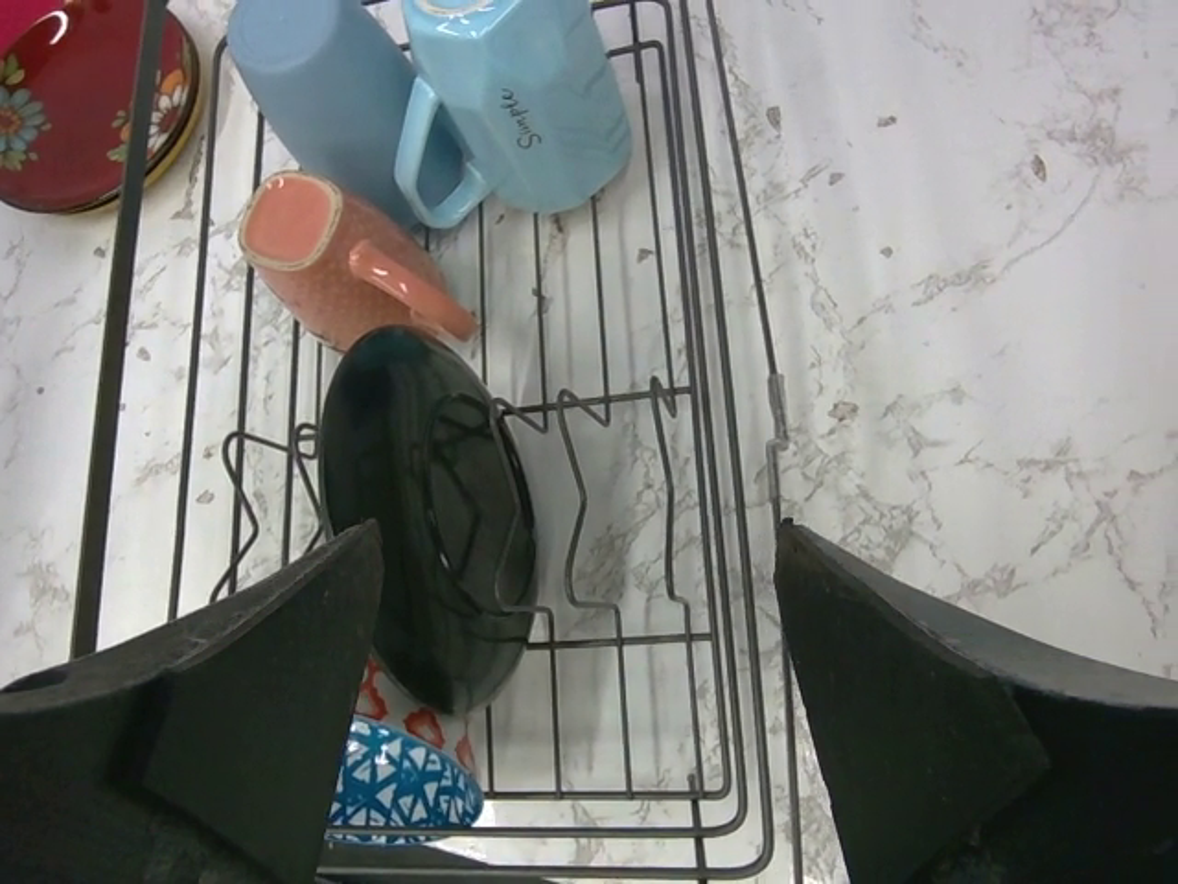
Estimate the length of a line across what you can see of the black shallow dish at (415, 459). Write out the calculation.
True size ≈ 13.8 cm
Edge pixels: (367, 336), (496, 691)
Apparent size = sqrt((496 - 367)^2 + (691 - 336)^2) = 378 px
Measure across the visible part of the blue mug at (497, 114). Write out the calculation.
True size ≈ 9.7 cm
Edge pixels: (405, 114), (626, 114)
Apparent size = 626 - 405 = 221 px
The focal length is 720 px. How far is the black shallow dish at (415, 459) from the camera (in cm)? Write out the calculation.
Depth = focal length * true size / apparent size = 720 * 13.8 / 378 = 26.3 cm
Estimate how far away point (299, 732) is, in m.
0.106
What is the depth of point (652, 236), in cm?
37.2
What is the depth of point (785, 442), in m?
0.334
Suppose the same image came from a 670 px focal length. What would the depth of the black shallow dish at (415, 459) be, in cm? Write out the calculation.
Depth = focal length * true size / apparent size = 670 * 13.8 / 378 = 24.5 cm
